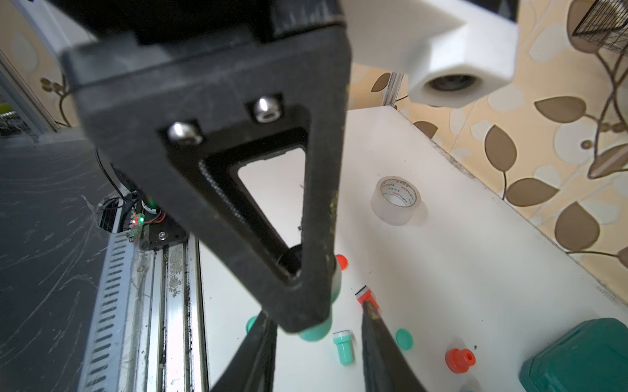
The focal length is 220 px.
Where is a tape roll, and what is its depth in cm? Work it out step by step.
Location: (395, 207)
Endpoints: (382, 220), (406, 180)
Size in the image = sqrt((406 - 382)**2 + (220 - 180)**2) = 47 px
Actual size ~ 10.6 cm
Depth = focal length * actual size / size in the image = 220 * 10.6 / 47 = 49.6 cm
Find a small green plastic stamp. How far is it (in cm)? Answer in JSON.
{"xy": [341, 336], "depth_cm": 31.0}
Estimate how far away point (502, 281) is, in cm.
40.8
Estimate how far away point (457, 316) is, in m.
0.357
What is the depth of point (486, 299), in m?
0.380
